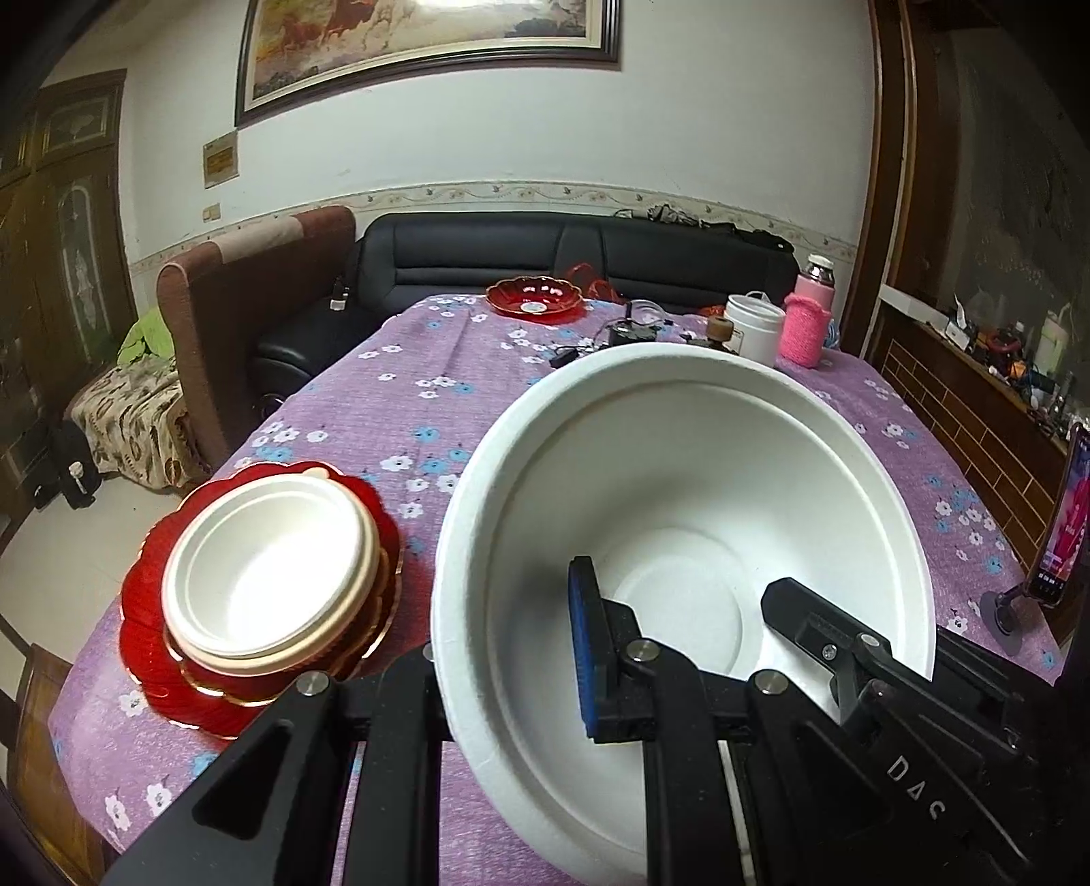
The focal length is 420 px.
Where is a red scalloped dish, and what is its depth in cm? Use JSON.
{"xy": [535, 296], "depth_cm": 72.0}
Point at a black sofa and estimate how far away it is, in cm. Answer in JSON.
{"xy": [546, 253], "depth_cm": 140.3}
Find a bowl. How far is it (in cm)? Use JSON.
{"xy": [688, 504], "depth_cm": 14.6}
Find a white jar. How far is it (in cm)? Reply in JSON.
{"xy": [752, 327], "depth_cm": 45.8}
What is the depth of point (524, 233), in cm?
139.5
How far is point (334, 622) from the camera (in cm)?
16.8
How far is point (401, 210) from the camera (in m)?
1.548
